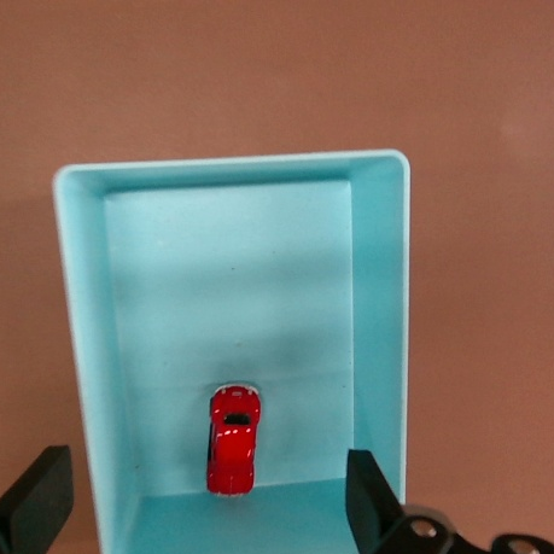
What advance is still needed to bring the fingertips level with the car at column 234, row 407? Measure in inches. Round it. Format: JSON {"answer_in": 10}
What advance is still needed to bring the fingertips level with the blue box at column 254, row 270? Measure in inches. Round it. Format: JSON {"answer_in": 11}
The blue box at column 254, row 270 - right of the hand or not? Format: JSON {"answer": true}
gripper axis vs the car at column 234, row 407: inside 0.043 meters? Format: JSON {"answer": false}
